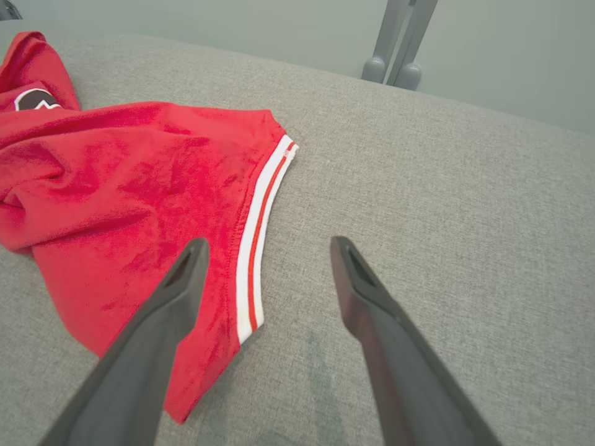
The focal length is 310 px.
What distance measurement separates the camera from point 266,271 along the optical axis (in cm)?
20.5

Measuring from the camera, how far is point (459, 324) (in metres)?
0.203

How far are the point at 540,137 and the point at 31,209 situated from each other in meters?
0.440

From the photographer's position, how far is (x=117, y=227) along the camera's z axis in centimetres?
17.3

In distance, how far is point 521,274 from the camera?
227 millimetres

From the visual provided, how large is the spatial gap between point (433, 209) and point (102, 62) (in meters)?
0.383

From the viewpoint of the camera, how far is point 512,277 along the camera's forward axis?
22.5 cm

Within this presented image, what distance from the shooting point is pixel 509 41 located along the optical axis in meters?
0.546

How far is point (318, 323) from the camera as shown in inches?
7.55

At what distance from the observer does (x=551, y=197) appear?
0.273 m

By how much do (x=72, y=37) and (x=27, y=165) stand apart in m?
0.292

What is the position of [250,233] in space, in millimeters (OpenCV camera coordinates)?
(-31, 7, 200)

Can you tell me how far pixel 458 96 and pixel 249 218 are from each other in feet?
2.022

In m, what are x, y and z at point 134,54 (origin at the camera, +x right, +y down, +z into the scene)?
(-0.197, -0.206, 0.345)

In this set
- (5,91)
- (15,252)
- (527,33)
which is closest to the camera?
(15,252)

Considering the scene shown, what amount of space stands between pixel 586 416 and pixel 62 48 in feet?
1.936

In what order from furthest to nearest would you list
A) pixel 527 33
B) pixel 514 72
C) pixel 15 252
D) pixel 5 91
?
pixel 514 72, pixel 527 33, pixel 5 91, pixel 15 252

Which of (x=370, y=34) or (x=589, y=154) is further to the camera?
(x=370, y=34)

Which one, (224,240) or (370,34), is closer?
(224,240)

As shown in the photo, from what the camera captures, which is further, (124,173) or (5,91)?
(5,91)

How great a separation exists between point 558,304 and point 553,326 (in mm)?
18

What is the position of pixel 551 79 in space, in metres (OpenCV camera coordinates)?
(0.444, -0.252, 0.574)

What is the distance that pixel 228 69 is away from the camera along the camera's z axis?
1.119 feet
